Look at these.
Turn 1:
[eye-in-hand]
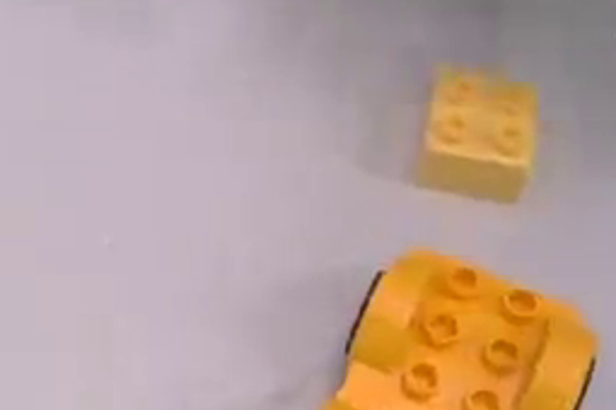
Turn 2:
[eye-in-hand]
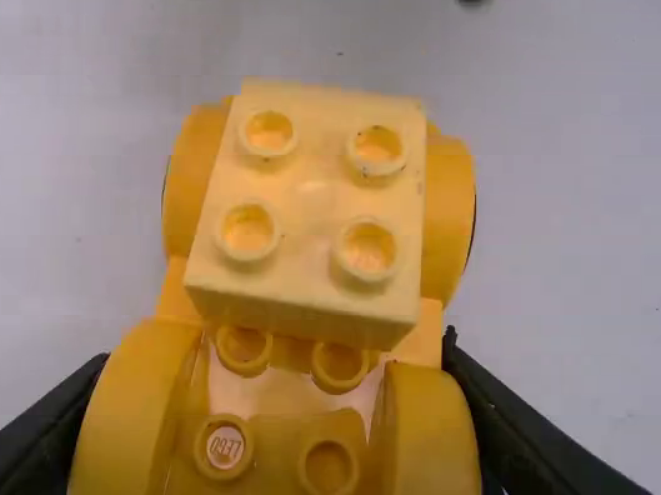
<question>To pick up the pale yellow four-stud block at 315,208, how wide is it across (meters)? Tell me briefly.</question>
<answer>The span of the pale yellow four-stud block at 315,208 from edge to edge is 0.033m.</answer>
